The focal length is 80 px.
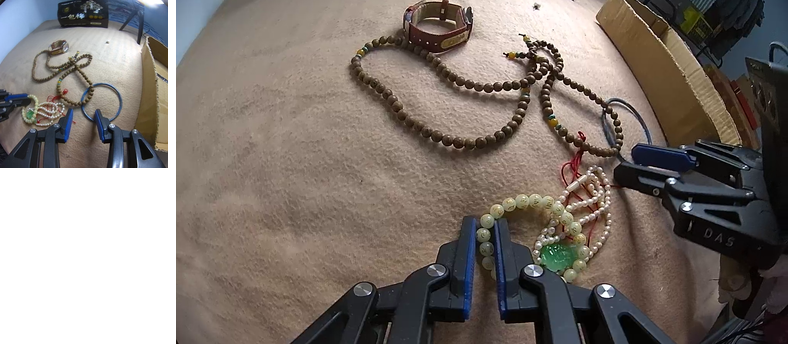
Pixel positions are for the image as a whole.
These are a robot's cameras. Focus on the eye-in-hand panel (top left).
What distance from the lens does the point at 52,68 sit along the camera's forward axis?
176mm

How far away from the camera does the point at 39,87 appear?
15.5 centimetres

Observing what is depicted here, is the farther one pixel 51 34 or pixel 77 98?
pixel 51 34

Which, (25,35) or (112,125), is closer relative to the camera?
(112,125)

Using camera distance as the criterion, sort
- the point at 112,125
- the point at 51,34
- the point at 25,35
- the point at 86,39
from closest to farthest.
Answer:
the point at 112,125 → the point at 86,39 → the point at 51,34 → the point at 25,35

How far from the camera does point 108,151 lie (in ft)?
0.28

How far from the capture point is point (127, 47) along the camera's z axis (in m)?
0.21

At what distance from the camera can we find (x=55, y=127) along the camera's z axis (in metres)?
0.07

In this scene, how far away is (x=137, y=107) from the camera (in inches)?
4.61

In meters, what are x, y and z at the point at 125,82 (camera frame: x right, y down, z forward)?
(0.083, -0.004, 0.143)

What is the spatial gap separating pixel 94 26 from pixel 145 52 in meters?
0.27

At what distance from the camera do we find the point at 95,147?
93 millimetres

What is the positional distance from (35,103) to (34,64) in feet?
0.38

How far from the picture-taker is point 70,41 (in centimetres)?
23.5

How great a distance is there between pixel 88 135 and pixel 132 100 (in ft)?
0.32

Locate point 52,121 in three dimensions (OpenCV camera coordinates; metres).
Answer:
(-0.054, 0.063, 0.118)

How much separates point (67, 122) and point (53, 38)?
1.039 feet
